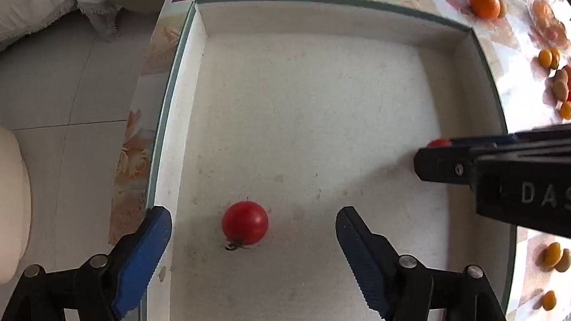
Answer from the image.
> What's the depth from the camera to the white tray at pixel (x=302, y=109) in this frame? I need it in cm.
15.3 centimeters
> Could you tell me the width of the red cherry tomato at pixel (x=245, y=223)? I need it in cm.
2.3 centimeters
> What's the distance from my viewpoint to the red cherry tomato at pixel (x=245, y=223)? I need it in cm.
11.7 centimeters
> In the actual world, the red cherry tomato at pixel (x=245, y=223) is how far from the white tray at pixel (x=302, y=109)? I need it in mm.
76 millimeters
